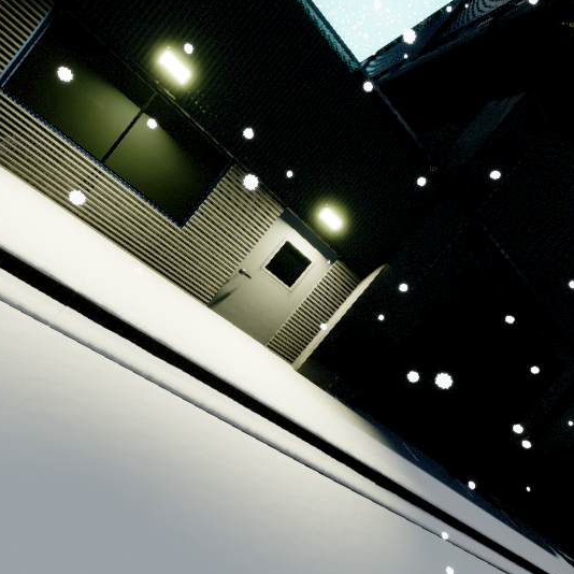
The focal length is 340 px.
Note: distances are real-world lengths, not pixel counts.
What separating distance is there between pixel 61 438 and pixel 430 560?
4.88m

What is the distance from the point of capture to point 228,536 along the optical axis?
8.17 feet

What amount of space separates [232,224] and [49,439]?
4.53 m

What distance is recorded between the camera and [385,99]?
6021 millimetres

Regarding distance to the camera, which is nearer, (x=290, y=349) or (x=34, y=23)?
(x=34, y=23)

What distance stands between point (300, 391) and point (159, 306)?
287cm

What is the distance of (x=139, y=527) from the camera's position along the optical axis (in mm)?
2073

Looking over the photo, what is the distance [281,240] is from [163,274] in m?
2.21

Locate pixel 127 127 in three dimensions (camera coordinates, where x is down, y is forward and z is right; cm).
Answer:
(-250, 536, -250)

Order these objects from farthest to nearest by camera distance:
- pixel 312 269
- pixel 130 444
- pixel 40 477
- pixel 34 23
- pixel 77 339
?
1. pixel 312 269
2. pixel 34 23
3. pixel 77 339
4. pixel 130 444
5. pixel 40 477

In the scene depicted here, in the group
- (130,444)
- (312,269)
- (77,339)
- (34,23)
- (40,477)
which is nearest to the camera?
(40,477)

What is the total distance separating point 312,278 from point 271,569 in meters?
4.99

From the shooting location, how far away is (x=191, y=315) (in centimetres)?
539

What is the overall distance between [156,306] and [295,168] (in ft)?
11.3

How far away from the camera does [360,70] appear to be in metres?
5.77

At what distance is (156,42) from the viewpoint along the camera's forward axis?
5.09 metres

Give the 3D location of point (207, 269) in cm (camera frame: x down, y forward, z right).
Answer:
(-32, 624, -143)

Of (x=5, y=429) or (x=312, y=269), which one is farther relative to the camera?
(x=312, y=269)

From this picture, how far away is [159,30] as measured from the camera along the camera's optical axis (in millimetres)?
5060

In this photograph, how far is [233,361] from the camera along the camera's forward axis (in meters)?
4.94

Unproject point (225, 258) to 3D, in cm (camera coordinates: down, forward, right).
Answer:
(-52, 628, -113)

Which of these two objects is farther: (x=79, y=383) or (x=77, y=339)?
(x=77, y=339)

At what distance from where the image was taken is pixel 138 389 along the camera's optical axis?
3.22m
